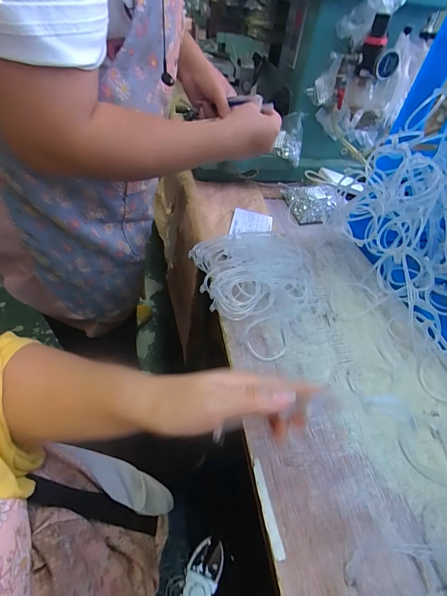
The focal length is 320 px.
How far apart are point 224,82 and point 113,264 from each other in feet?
1.181

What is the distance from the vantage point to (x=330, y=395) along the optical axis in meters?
0.372

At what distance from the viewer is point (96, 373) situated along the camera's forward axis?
262mm

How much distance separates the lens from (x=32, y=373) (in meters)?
0.274

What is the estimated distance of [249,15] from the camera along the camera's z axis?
63.9 cm

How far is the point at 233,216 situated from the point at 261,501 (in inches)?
17.66

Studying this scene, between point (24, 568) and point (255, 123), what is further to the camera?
point (255, 123)

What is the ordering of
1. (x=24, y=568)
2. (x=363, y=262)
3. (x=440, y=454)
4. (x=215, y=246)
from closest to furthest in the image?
1. (x=24, y=568)
2. (x=440, y=454)
3. (x=215, y=246)
4. (x=363, y=262)

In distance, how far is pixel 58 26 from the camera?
0.241 m

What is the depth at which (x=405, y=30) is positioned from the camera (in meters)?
0.548

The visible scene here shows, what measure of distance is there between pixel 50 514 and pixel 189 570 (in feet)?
0.673

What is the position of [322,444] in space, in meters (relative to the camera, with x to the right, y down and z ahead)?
(0.103, 0.152, 0.331)

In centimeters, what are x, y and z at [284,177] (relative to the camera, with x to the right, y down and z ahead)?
(13.3, -26.1, 69.1)

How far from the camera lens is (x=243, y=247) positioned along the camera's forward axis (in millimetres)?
480

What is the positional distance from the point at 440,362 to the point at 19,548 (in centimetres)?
46.4

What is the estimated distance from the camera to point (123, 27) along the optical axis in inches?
13.29

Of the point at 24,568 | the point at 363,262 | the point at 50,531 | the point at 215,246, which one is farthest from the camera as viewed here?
the point at 363,262

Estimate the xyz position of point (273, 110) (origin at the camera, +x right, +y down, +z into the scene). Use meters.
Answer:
(0.077, -0.288, 0.490)

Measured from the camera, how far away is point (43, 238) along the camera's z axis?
0.485 m

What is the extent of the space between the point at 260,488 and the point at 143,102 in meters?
0.466

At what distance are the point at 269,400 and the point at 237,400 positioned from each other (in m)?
0.020

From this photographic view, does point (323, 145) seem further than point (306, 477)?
Yes

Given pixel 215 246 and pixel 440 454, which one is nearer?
pixel 440 454
